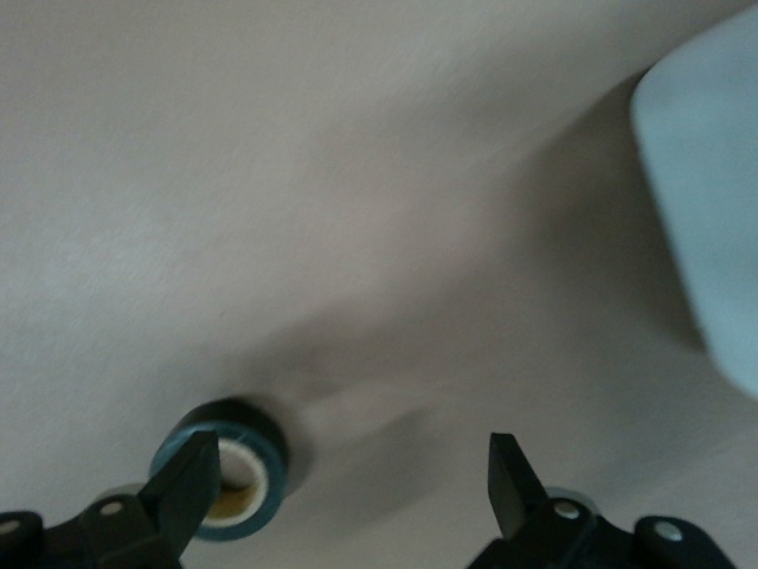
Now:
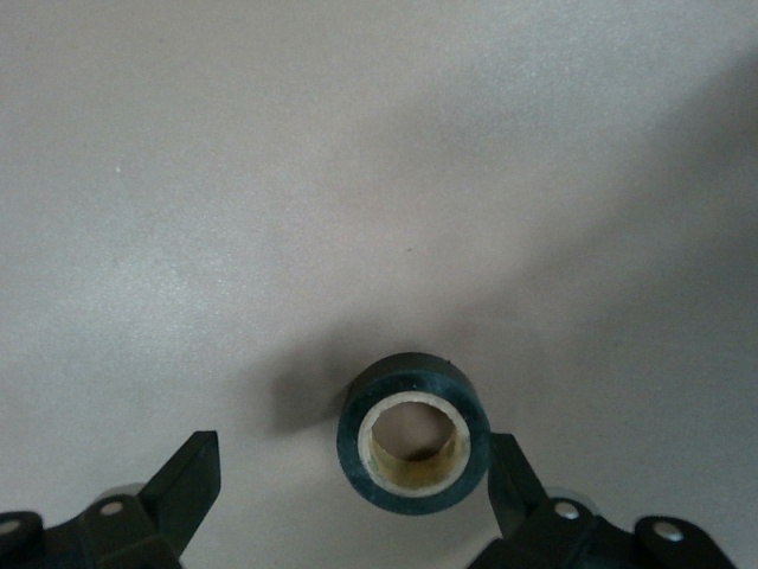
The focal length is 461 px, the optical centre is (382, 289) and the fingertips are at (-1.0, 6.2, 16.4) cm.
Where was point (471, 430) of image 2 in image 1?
[270, 481]
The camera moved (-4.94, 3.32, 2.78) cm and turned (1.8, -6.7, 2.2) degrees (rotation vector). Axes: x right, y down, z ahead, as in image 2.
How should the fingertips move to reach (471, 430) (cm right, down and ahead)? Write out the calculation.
Match in image 1: (270, 481)
Lens distortion: small
Corrected for the turn = (270, 481) rotated by (-1.8, 6.7, -2.2) degrees = (332, 497)
Disparity in x = 332 − 471 = -139 px
Pixels from centre = 332 − 382 = -50 px
Depth = (focal length × move right − pixels from centre × move ahead) / disparity = (461 × (-4.94) − (-50) × 2.78) / (-139) = (-2277.34 − (-139)) / (-139) = -2138.34 / (-139) = 15.4 cm
Right of the camera = (x − centre x) × depth / focal length = (471 − 382) × 15.4 / 461 = 3.0 cm
Down from the camera = (y − centre y) × depth / focal length = (430 − 289) × 15.4 / 461 = 4.7 cm
Offset = (right, down, depth) − fingertips = (3.0, 4.7, 15.4) − (-1.0, 6.2, 16.4) = (4.0, -1.5, -1.0) cm
Would the fingertips close on that exact spot? maybe
